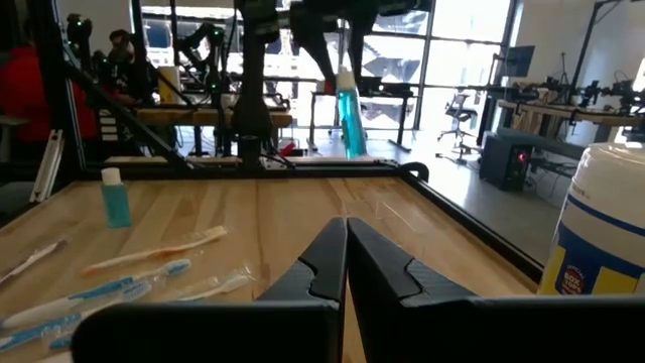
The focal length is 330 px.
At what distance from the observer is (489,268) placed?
447mm

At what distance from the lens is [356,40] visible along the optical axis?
342 mm

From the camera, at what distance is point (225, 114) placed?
5.376ft

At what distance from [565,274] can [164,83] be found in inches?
75.10

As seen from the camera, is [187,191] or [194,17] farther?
[194,17]

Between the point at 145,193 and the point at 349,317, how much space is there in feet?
1.563

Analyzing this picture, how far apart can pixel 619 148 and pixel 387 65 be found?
481.8cm

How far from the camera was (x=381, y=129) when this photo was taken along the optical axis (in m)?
4.700

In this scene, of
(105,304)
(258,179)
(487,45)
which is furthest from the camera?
(487,45)

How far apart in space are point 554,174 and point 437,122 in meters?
2.017

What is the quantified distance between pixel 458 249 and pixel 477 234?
0.211 ft

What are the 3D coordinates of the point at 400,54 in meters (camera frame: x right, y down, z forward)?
(1.141, -1.760, 4.661)

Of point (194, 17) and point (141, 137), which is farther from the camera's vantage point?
point (194, 17)

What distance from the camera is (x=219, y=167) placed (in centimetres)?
72.8

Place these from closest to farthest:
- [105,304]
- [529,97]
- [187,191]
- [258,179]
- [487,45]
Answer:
[105,304] < [187,191] < [258,179] < [529,97] < [487,45]

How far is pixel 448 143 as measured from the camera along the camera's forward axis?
457.5 centimetres

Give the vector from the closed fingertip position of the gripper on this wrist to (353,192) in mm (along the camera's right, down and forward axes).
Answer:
(57, 11, 580)

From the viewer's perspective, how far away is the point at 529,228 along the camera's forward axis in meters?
2.428

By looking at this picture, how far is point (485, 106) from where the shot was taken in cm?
401.0

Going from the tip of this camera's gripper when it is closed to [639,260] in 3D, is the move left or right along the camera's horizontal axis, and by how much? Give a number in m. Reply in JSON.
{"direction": "right", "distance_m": 0.151}

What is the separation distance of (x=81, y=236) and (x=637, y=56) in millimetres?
4473

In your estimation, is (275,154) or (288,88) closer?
(275,154)

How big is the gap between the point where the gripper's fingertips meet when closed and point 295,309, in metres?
0.076

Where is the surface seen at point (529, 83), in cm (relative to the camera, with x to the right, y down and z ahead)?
(240.5, -109.1, 372.8)

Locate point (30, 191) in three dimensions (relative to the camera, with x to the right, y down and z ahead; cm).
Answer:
(-54.1, 2.5, 60.2)

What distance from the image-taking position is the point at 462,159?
401.4cm

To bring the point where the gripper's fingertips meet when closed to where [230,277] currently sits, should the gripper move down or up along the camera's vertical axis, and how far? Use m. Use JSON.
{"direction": "down", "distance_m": 0.102}
